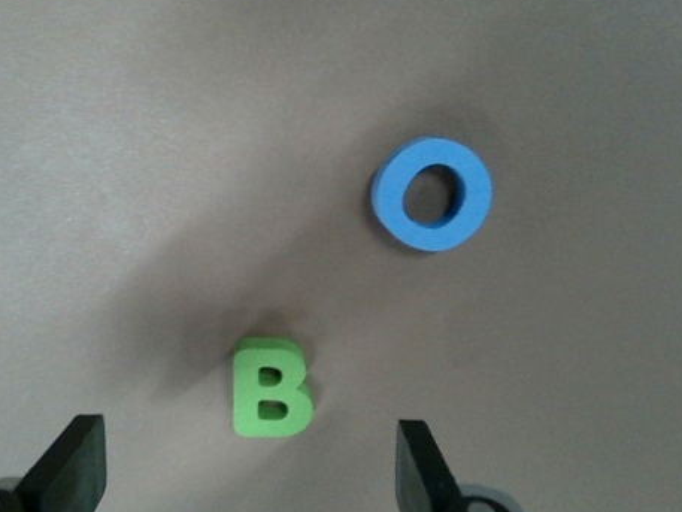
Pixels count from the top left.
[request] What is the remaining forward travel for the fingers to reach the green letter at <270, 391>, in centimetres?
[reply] 2
